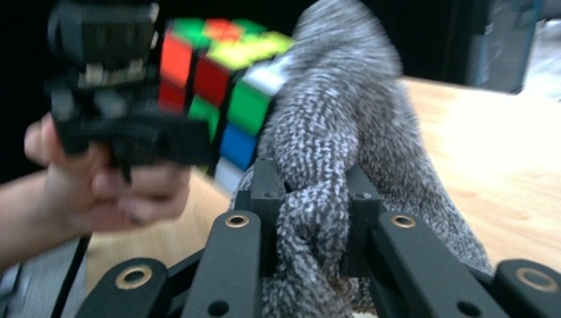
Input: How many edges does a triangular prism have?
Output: Nine edges.
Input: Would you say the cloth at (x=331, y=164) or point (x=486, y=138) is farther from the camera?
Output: Point (x=486, y=138)
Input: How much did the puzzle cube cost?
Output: Can't tell from a photo.
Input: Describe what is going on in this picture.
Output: A black gripper at the bottom of the view is pinching a speckled gray cloth above a light wooden surface. Behind it, a colorful puzzle cube is visible, and on the left a hand is holding a black device. The background at the top is mostly dark.
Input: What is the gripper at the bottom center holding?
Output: It is holding a speckled gray cloth.
